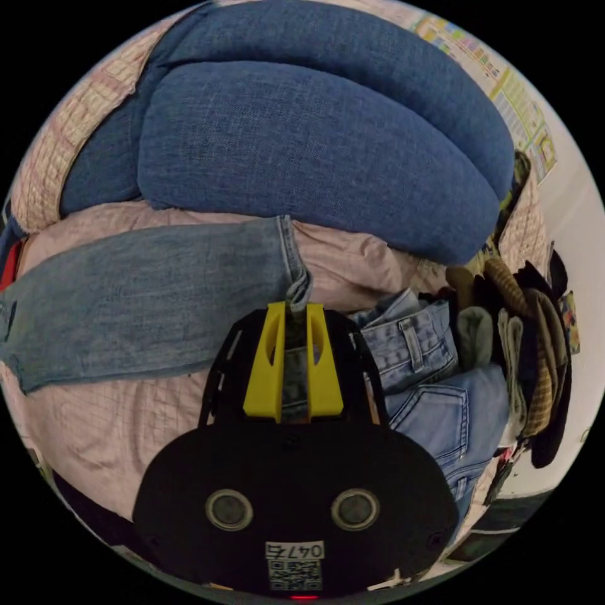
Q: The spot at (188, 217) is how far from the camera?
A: Approx. 320 mm
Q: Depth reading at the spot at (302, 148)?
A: Approx. 232 mm
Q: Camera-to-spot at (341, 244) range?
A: Approx. 394 mm
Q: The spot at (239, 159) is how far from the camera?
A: Approx. 230 mm
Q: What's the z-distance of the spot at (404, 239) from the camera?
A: Approx. 400 mm
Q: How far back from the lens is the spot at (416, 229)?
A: Approx. 371 mm
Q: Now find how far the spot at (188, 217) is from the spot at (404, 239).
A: Approx. 533 mm
